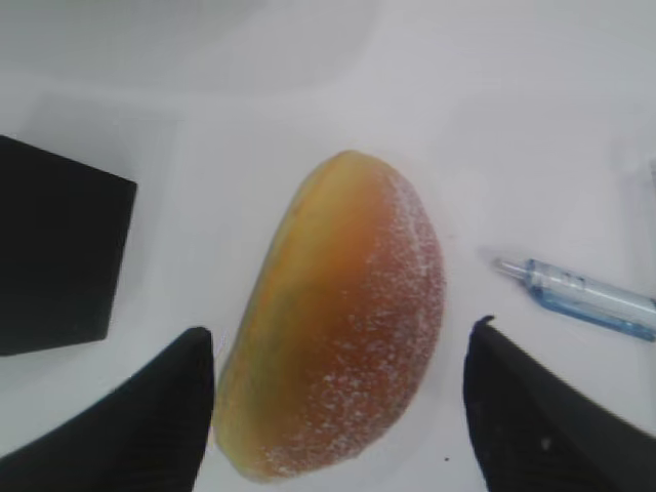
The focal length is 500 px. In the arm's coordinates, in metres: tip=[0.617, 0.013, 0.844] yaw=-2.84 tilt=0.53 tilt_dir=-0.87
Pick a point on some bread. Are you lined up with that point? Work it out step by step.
Bread: at (324, 369)
Going straight down, the gripper lands at: (354, 350)
Gap right in the image: about -0.009 m
Gap up in the image: about -0.006 m
Image right, in the arm's axes = (cos(yaw), sin(yaw)) = (cos(-2.84), sin(-2.84)) = (-0.955, -0.297)
Image up, in the arm's axes = (-sin(yaw), cos(yaw)) = (0.297, -0.955)
Move = gap right * image right + gap up * image up = -0.009 * (-0.955, -0.297) + (-0.006) * (0.297, -0.955) = (0.007, 0.008) m
Target = tip + move = (0.617, 0.013) + (0.007, 0.008) = (0.624, 0.021) m
Distance to move = sqrt(0.007^2 + 0.008^2) = 0.011 m
Lined up (within 0.02 m)? 0.011 < 0.02, so yes
